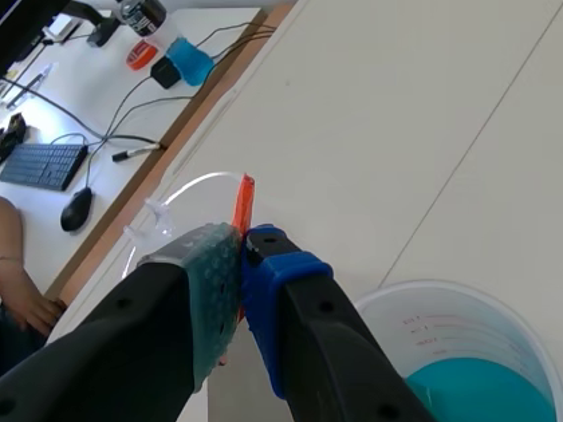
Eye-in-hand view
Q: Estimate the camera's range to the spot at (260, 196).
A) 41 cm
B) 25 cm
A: A
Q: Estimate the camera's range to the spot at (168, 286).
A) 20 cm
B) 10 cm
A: B
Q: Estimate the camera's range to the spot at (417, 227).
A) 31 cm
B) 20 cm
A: A
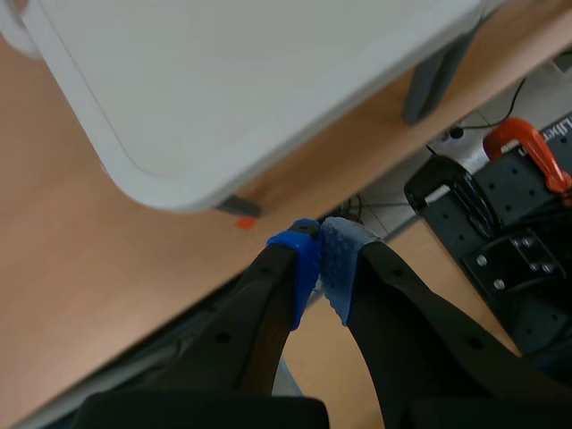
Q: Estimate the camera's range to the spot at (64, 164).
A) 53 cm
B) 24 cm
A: A
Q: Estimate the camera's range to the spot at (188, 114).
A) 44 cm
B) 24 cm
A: B
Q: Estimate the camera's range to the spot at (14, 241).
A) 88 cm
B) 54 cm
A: B
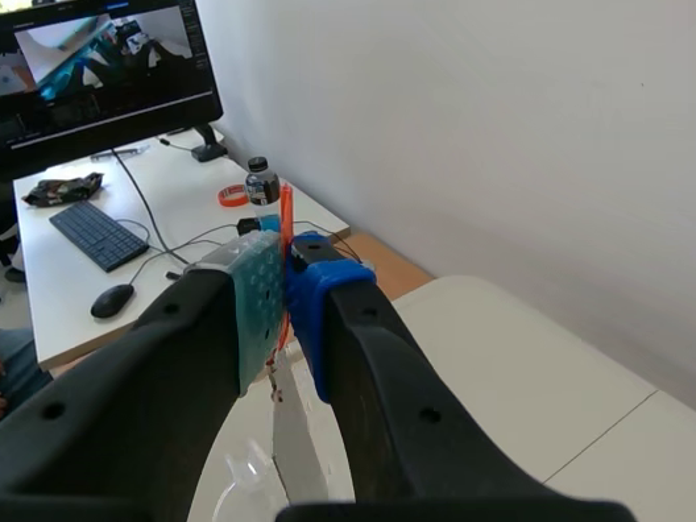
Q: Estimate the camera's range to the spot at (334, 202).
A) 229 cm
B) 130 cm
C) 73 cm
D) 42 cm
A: B
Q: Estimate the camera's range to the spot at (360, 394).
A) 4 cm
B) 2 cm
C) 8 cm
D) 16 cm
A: C
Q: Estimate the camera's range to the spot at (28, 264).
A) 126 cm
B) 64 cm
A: A
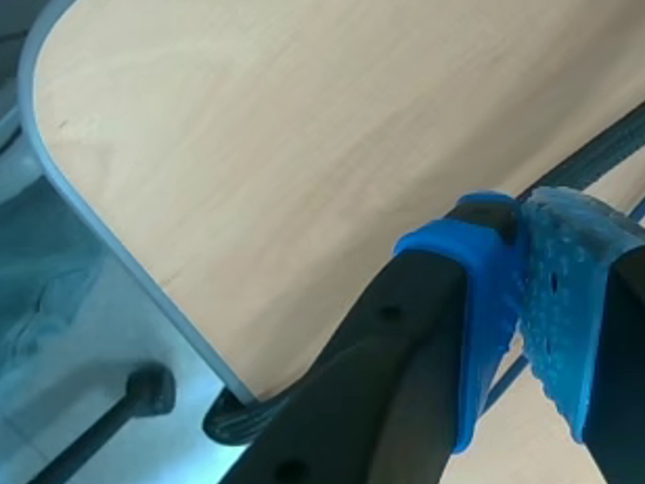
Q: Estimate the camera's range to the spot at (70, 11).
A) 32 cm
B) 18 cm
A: A
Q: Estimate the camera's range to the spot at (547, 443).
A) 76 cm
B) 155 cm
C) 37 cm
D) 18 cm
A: C
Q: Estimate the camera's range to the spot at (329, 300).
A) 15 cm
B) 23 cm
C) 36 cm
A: C
